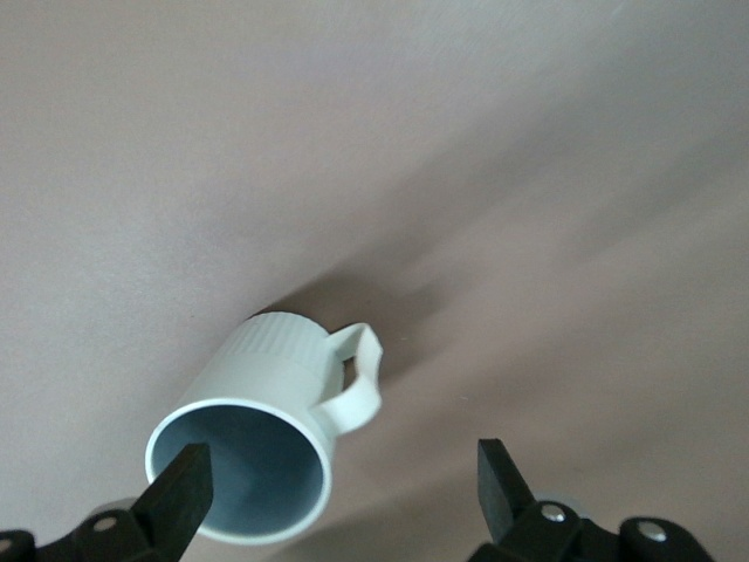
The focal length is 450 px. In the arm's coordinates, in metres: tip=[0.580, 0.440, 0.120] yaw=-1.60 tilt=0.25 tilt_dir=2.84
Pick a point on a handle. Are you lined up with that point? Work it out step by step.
Handle: at (355, 406)
Going straight down, the gripper lands at: (358, 383)
Gap right in the image ≈ -0.002 m
Gap up in the image ≈ -0.010 m
Image right, in the arm's axes = (cos(yaw), sin(yaw)) = (cos(-1.60), sin(-1.60)) = (-0.029, -1.000)
Image up, in the arm's axes = (-sin(yaw), cos(yaw)) = (1.000, -0.029)
Move = gap right × image right + gap up × image up = -0.002 × (-0.029, -1.000) + (-0.010) × (1.000, -0.029) = (-0.010, 0.002) m
New position = tip + move = (0.580, 0.440) + (-0.010, 0.002) = (0.570, 0.442) m
Distance to move = √((-0.010)² + 0.002²) = 0.010 m
Lined up (within 0.02 m)? 0.010 < 0.02, so yes
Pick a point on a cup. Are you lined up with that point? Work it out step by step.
Cup: at (269, 404)
Going straight down, the gripper lands at: (358, 383)
Gap right in the image ≈ -0.033 m
Gap up in the image ≈ 0.005 m (measured parallel to the ground, though from here the point appears below the landing spot)
Image right, in the arm's axes = (cos(yaw), sin(yaw)) = (cos(-1.60), sin(-1.60)) = (-0.029, -1.000)
Image up, in the arm's axes = (-sin(yaw), cos(yaw)) = (1.000, -0.029)
Move = gap right × image right + gap up × image up = -0.033 × (-0.029, -1.000) + 0.005 × (1.000, -0.029) = (0.006, 0.033) m
New position = tip + move = (0.580, 0.440) + (0.006, 0.033) = (0.586, 0.473) m
Distance to move = √(0.006² + 0.033²) = 0.034 m
Lined up (within 0.02 m)? 0.034 ≥ 0.02, so no
